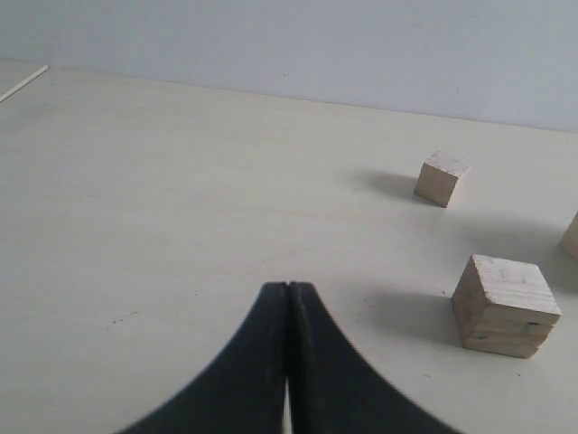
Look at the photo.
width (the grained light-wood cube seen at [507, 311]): 77 millimeters
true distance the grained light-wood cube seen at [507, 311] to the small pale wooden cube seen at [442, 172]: 187 millimeters
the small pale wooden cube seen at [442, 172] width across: 39 millimeters
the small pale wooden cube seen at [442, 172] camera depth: 460 millimeters
